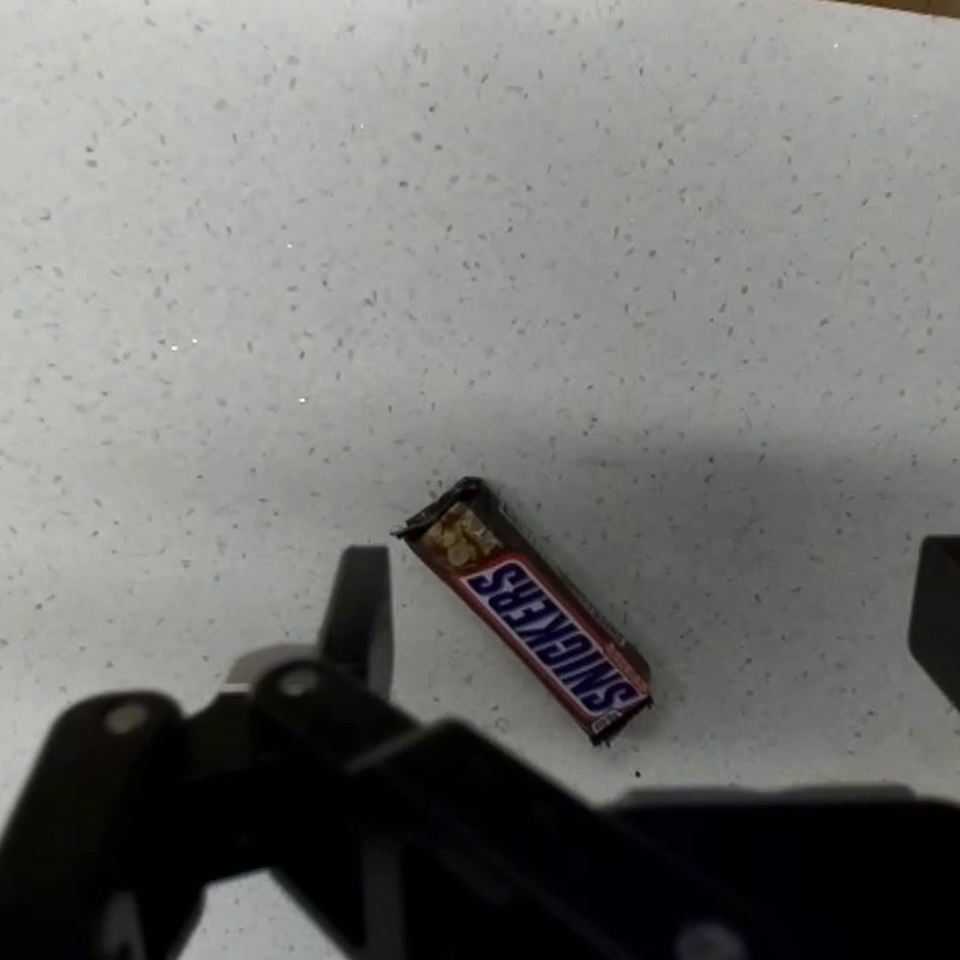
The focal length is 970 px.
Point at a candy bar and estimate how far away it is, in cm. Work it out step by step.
Location: (535, 615)
Edge pixels: (433, 502), (635, 714)
Apparent span = sqrt((635 - 433)^2 + (714 - 502)^2) = 293 px
Actual span ≈ 11.0 cm
Distance = focal length * actual span / apparent span = 970 * 11.0 / 293 = 36.4 cm
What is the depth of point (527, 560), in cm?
33.9
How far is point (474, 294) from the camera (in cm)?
33.2
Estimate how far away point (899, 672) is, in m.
0.379
